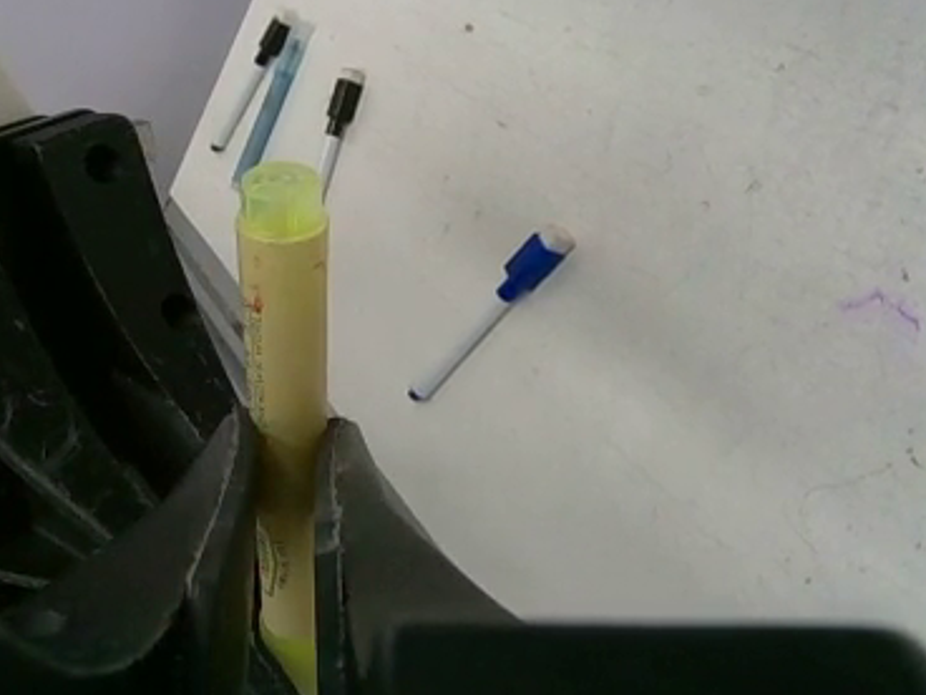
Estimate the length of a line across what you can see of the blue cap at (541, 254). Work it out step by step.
True span ≈ 4.0 cm
Edge pixels: (500, 296), (564, 232)
Span in the image = √((564 - 500)² + (296 - 232)²) = 91 px
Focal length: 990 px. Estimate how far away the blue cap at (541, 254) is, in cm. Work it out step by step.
Depth = focal length · true span / span in the image = 990 · 4.0 / 91 = 43.5 cm
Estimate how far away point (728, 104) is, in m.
0.374
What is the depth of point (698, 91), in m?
0.386
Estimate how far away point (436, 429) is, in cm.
47.0
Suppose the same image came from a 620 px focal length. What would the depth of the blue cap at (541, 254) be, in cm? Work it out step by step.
Depth = focal length · true span / span in the image = 620 · 4.0 / 91 = 27.3 cm
